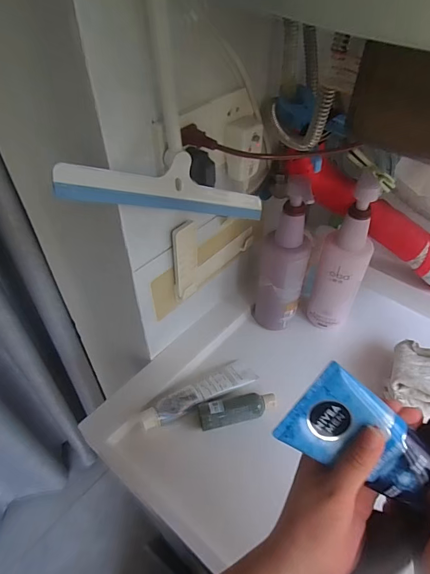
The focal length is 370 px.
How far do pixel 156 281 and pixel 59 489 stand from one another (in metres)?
0.963

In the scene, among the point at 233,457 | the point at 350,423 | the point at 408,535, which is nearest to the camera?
the point at 350,423

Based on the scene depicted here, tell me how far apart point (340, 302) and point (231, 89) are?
1.252 ft

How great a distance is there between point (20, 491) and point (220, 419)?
3.020 feet

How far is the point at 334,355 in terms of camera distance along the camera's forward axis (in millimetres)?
675

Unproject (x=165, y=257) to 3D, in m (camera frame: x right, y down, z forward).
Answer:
(-0.068, -0.041, 0.510)

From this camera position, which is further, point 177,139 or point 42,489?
point 42,489

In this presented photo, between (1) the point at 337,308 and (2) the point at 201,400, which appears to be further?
(1) the point at 337,308

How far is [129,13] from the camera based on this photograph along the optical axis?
32.0cm

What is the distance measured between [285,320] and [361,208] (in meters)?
0.234

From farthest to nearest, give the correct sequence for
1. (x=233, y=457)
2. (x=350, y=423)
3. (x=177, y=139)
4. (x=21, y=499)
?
1. (x=21, y=499)
2. (x=233, y=457)
3. (x=177, y=139)
4. (x=350, y=423)

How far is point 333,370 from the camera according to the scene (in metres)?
0.273

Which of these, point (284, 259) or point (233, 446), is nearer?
point (233, 446)

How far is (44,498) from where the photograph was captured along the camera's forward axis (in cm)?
110.8

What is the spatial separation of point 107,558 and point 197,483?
0.862 metres

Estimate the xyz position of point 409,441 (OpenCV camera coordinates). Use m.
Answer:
(0.142, 0.113, 0.270)

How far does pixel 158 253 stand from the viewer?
49.7 cm

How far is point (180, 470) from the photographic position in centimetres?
50.3

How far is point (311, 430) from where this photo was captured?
282mm

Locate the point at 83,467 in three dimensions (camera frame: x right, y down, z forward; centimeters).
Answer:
(-41.8, 57.3, 117.3)

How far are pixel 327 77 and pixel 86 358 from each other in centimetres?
80.9

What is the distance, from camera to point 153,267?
1.659 feet

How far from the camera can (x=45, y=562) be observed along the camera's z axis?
1.030 m
